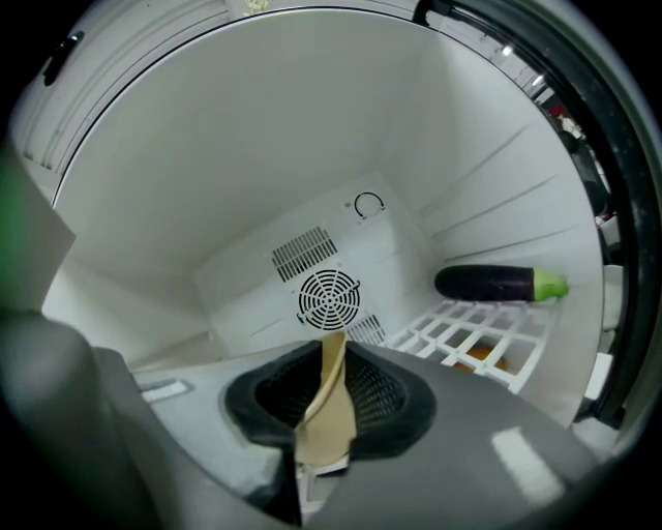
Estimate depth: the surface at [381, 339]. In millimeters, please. 199 millimeters.
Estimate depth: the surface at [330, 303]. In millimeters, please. 204 millimeters.
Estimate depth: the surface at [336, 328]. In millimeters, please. 200 millimeters.
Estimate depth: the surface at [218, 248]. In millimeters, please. 194 millimeters.
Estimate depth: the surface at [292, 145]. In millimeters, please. 119 millimeters.
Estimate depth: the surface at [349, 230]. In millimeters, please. 221 millimeters.
